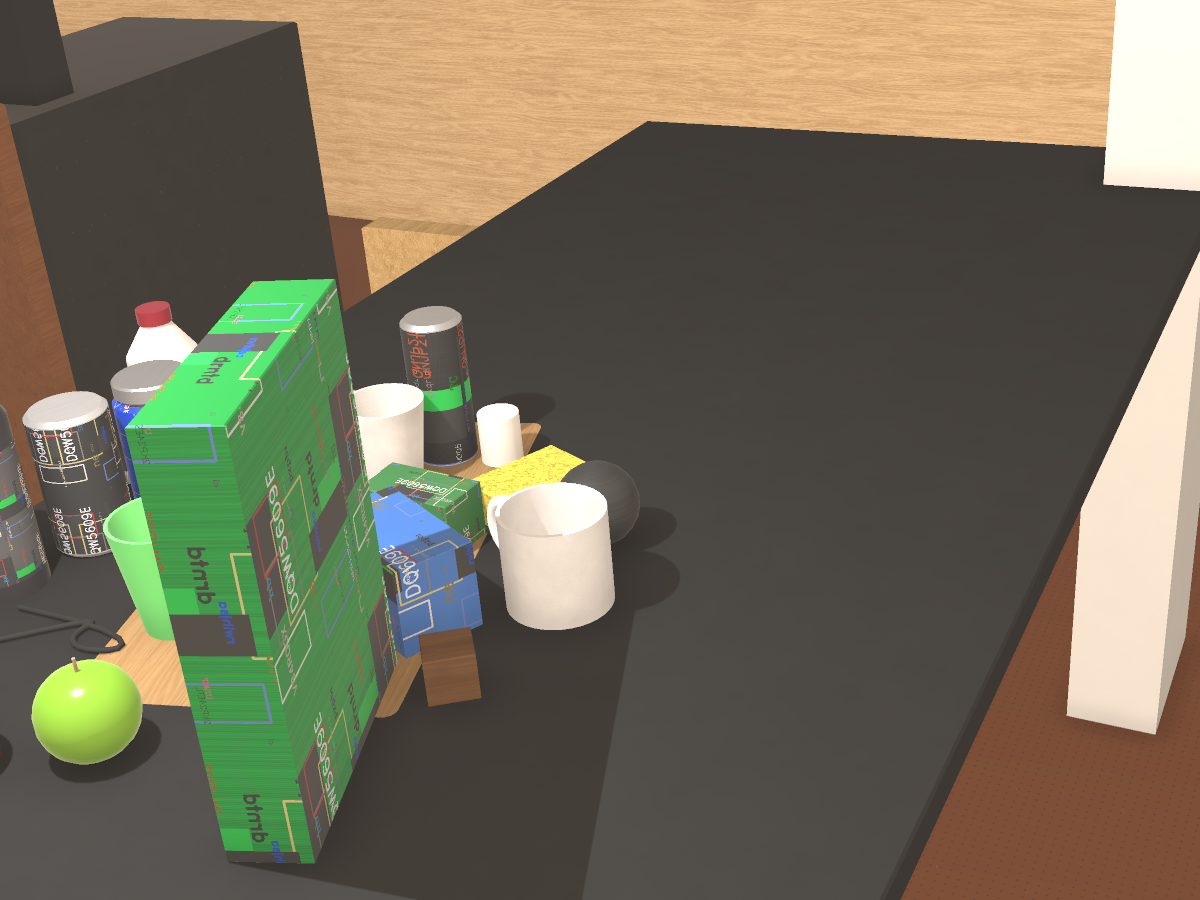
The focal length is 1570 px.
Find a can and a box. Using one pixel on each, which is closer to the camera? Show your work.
Can: pixel (77, 468), depth ≈ 123.7 cm
Box: pixel (269, 563), depth ≈ 85.3 cm
Compare the depths: 85.3 < 123.7
Closer to the camera: box
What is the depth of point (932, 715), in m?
1.00
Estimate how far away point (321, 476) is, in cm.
94.3
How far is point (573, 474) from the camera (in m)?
1.20
